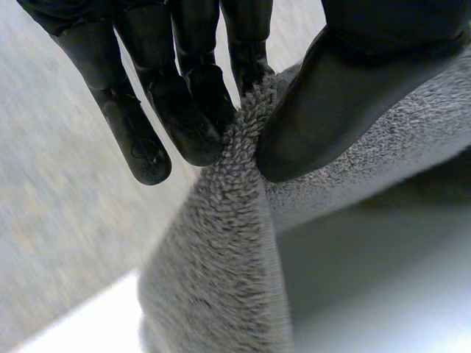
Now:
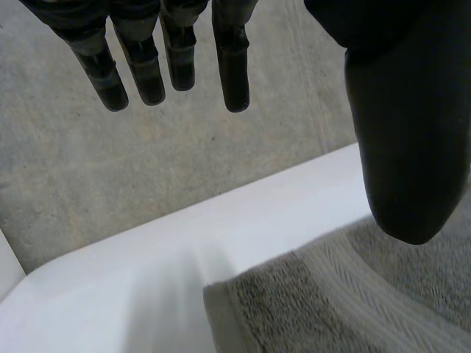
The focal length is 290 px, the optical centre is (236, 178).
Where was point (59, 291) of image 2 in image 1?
out of view
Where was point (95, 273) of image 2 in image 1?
out of view
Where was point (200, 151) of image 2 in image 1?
[88, 246]
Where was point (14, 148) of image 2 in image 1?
out of view
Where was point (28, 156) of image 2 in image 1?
out of view
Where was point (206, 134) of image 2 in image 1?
[91, 229]
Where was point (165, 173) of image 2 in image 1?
[53, 276]
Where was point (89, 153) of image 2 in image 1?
out of view
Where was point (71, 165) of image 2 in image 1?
out of view
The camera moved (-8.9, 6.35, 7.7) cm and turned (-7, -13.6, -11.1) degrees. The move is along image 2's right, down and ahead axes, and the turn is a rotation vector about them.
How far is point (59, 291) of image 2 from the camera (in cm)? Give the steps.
Match in image 1: out of view, so can't triangulate
Estimated depth ≈ 35.1 cm
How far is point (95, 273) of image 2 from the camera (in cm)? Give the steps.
Match in image 1: out of view, so can't triangulate
Estimated depth ≈ 37.3 cm
